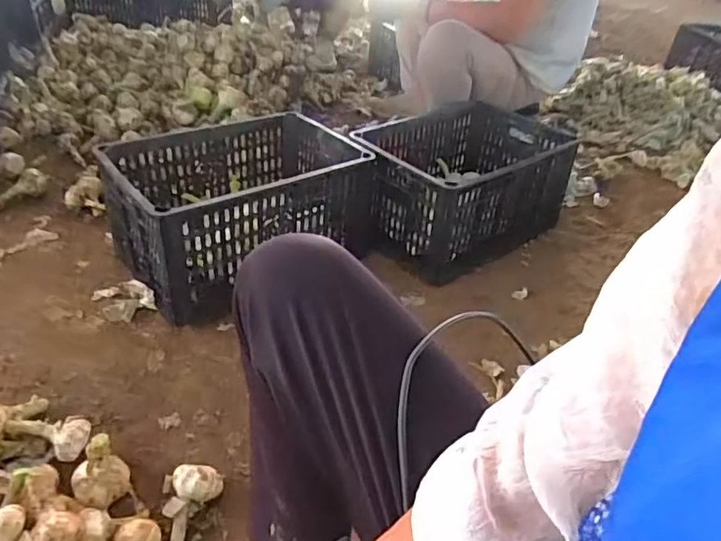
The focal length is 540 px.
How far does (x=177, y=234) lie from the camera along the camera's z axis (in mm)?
836

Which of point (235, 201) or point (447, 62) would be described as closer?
point (235, 201)

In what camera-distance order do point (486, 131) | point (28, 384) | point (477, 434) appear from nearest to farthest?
1. point (477, 434)
2. point (28, 384)
3. point (486, 131)

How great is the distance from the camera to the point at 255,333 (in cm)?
41.6

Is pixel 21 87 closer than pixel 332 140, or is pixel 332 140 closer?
pixel 332 140

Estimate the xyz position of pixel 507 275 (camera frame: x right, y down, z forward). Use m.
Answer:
(0.308, 0.011, 1.125)

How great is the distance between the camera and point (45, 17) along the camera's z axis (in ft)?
5.56

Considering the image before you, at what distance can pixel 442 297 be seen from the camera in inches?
41.99

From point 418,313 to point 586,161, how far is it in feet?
2.90

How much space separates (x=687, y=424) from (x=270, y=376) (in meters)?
0.29

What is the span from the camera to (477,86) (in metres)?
1.33

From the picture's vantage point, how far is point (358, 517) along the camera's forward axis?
0.41 metres

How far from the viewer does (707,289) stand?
0.730ft

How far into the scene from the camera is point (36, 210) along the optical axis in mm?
1135

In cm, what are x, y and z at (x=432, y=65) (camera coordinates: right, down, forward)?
(16.5, -47.2, 124.1)

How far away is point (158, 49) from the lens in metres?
1.61

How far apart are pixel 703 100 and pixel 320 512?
2077 mm

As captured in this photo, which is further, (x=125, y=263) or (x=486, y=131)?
(x=486, y=131)

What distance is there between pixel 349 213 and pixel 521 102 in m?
0.65

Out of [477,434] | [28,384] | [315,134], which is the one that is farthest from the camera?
[315,134]

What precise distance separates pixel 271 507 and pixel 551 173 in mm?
941

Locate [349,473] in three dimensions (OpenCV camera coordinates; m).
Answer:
(-0.008, 0.154, 0.407)

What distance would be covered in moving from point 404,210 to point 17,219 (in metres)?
0.79
